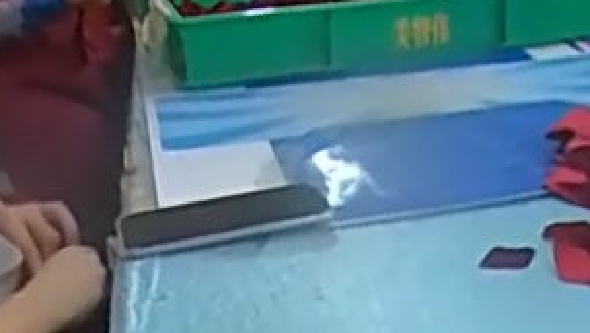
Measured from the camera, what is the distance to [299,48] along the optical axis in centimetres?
123.5

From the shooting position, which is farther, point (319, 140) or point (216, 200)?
point (319, 140)

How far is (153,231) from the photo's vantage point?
89.7 centimetres

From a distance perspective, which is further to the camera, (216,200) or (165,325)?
(216,200)

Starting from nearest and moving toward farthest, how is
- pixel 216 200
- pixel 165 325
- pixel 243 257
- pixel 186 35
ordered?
pixel 165 325, pixel 243 257, pixel 216 200, pixel 186 35

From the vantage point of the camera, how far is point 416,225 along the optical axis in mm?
883

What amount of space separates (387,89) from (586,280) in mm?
474

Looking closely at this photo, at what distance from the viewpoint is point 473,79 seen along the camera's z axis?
47.41 inches

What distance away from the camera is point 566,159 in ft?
3.137

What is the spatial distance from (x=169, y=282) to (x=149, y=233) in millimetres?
83

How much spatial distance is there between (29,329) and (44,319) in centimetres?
2.4

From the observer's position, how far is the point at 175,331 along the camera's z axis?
2.466 ft

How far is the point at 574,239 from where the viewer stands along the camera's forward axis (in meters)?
0.814

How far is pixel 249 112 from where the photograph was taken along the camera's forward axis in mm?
1185

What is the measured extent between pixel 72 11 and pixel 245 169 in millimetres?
978

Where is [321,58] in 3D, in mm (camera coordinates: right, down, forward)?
(29, -117, 1246)

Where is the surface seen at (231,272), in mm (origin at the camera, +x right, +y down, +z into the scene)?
(-45, 75, 826)

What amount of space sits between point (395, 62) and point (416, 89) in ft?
0.267

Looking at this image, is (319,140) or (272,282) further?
(319,140)

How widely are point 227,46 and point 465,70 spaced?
0.837 feet

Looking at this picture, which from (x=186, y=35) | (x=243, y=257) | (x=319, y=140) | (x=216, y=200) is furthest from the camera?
(x=186, y=35)

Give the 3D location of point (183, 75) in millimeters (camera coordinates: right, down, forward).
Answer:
(-117, -97, 1235)

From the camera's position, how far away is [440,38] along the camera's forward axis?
1.254 metres
